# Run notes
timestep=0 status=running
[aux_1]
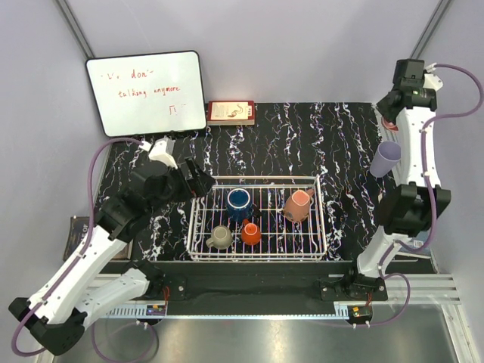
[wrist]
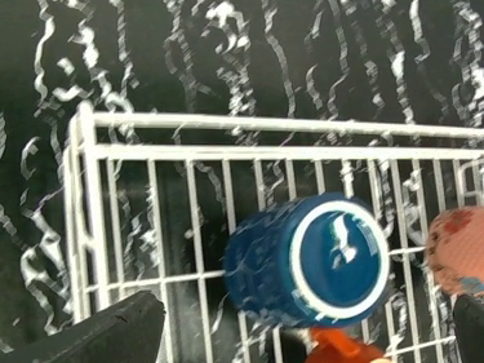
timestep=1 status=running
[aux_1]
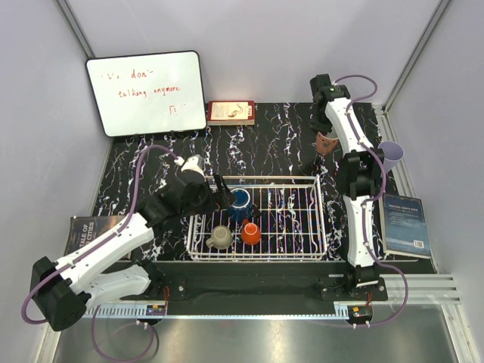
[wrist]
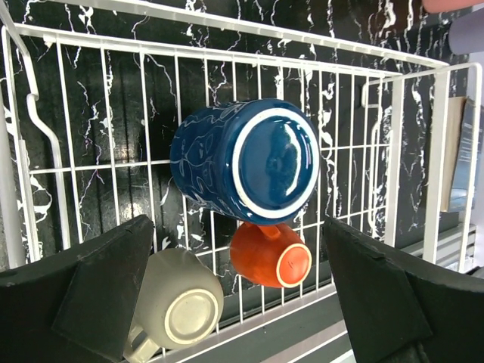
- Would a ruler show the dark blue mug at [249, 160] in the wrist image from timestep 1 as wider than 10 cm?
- No
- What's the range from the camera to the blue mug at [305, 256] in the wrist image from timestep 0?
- Somewhere near 29.3 cm.
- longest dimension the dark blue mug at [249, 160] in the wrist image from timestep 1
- Somewhere around 11.7 cm.
